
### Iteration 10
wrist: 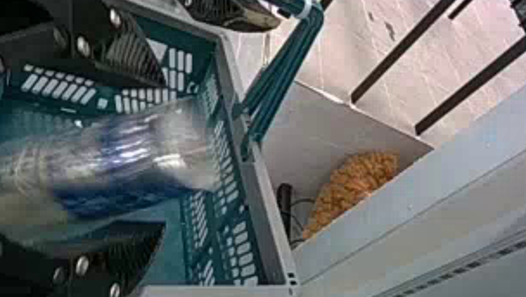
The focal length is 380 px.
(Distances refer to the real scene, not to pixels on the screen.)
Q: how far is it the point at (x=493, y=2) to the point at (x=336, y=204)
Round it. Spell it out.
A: Three hundred sixty-six centimetres.
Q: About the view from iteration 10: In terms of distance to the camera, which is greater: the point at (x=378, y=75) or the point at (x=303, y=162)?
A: The point at (x=303, y=162).

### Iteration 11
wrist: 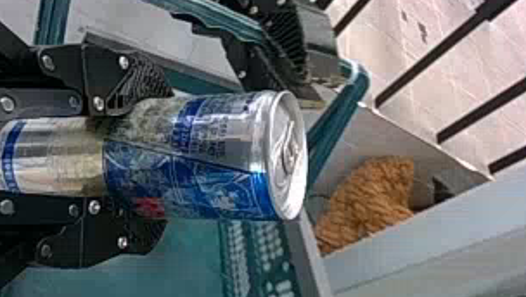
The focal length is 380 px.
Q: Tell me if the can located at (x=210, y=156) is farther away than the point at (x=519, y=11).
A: Nope.
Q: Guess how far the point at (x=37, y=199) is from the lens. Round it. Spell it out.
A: Twelve centimetres.
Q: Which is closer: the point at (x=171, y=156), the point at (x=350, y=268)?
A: The point at (x=171, y=156).
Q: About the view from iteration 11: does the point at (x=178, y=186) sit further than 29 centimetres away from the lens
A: Nope.
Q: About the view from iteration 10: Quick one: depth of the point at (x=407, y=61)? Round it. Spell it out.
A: One hundred sixty centimetres.
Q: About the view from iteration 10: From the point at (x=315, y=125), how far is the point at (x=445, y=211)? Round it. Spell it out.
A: Ninety-eight centimetres.
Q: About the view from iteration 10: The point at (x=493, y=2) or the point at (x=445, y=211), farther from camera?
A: The point at (x=493, y=2).
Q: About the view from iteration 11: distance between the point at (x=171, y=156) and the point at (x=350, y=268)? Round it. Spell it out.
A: Twenty-four centimetres.
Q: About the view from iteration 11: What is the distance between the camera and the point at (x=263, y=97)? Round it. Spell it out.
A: Fourteen centimetres.
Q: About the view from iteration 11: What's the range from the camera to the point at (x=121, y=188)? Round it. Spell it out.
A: Fifteen centimetres.
